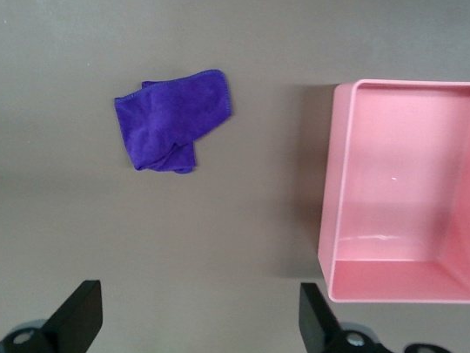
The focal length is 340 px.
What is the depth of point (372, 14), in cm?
48.2
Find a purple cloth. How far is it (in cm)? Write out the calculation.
Location: (167, 115)
Endpoints: (122, 135), (229, 115)
Size in the image = √((229 − 122)² + (135 − 115)²) = 109 px
Actual size ≈ 16.9 cm
Distance from the camera = focal length × actual size ÷ size in the image = 340 × 16.9 ÷ 109 = 52.7 cm
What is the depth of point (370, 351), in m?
0.099
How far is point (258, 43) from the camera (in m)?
0.493
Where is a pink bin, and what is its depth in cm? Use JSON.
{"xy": [412, 218], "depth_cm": 56.9}
